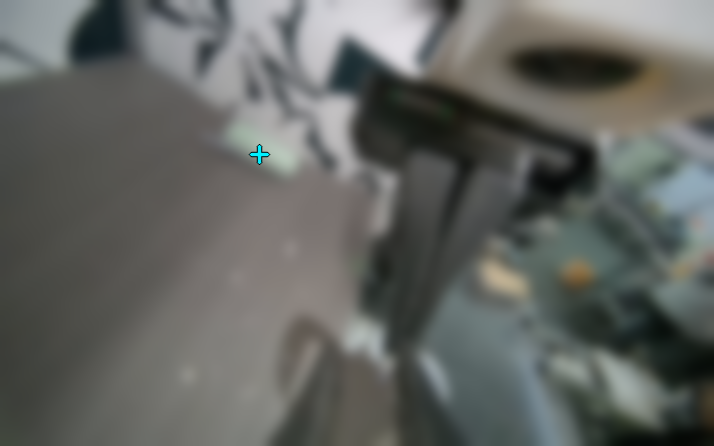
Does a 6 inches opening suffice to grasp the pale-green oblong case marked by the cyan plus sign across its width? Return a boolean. True
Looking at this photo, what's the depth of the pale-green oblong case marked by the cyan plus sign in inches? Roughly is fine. 22
